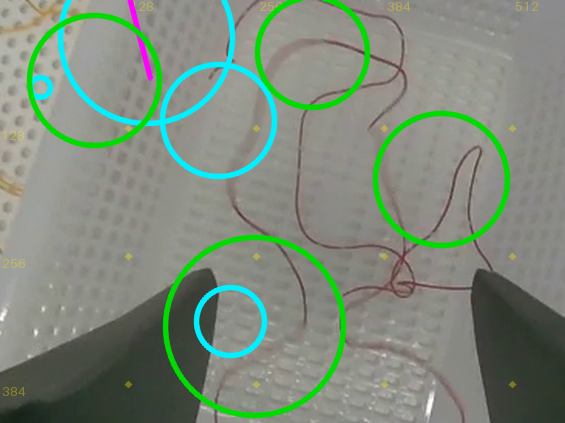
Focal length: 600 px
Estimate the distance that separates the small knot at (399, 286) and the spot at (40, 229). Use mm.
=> 201 mm
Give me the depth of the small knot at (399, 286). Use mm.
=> 365 mm
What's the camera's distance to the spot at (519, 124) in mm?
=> 358 mm
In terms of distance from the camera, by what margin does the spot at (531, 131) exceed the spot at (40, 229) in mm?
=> 55 mm
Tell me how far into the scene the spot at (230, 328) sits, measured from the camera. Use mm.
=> 370 mm
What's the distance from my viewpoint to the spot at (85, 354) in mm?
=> 97 mm
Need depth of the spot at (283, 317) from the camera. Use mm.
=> 369 mm
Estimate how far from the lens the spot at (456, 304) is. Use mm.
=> 359 mm
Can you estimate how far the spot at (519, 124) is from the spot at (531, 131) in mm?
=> 15 mm
